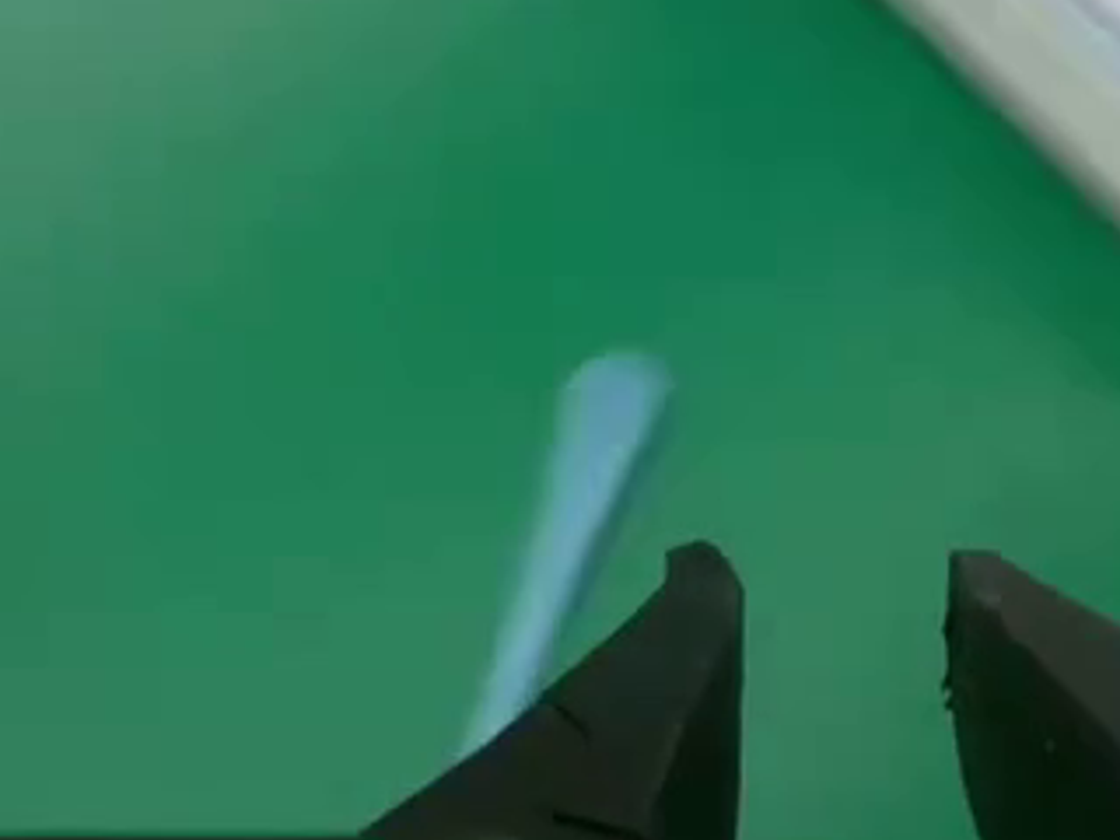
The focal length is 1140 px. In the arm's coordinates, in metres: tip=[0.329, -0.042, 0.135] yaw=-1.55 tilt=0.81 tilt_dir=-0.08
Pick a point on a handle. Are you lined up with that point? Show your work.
Handle: at (572, 488)
Spot straight below the gripper: (704, 807)
Error right in the picture ≈ -0.032 m
Error up in the picture ≈ 0.073 m
Picture right, in the arm's axes = (cos(yaw), sin(yaw)) = (cos(-1.55), sin(-1.55)) = (0.021, -1.000)
Picture up, in the arm's axes = (-sin(yaw), cos(yaw)) = (1.000, 0.021)
Move = error right × picture right + error up × picture up = -0.032 × (0.021, -1.000) + 0.073 × (1.000, 0.021) = (0.072, 0.034) m
Goal = tip + move = (0.329, -0.042) + (0.072, 0.034) = (0.401, -0.008) m
Distance to move = √(0.072² + 0.034²) = 0.080 m
Lined up (within 0.02 m)? 0.080 ≥ 0.02, so no
